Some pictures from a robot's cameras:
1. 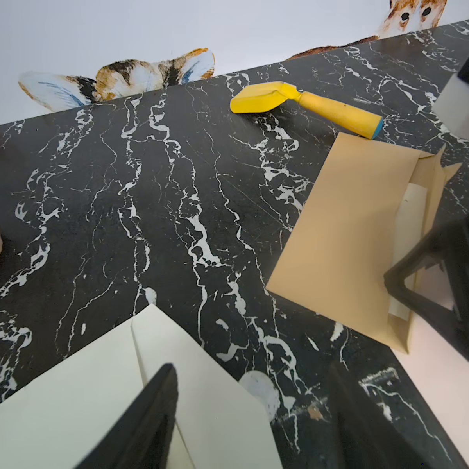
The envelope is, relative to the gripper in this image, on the right.
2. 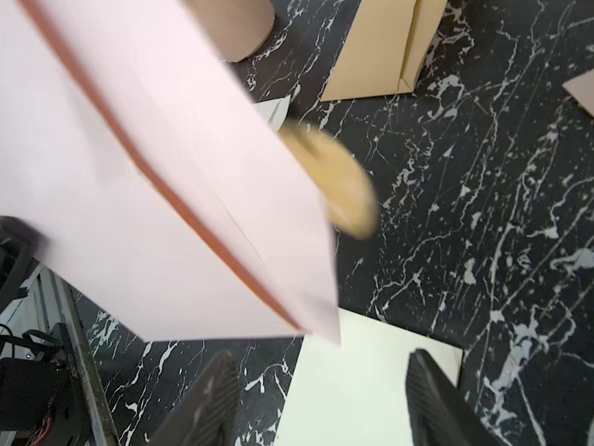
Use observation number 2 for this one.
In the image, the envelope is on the right.
